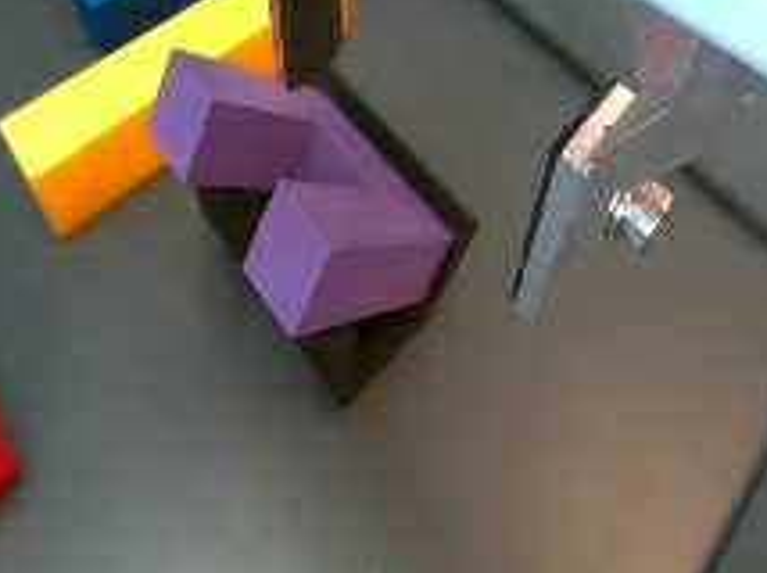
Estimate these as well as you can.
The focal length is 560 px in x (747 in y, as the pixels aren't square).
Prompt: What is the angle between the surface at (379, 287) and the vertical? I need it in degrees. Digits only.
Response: 1

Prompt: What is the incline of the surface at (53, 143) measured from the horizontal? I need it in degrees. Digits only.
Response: 0

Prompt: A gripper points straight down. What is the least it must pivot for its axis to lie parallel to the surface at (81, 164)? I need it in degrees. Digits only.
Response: 1

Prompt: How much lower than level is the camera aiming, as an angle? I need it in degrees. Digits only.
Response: 57

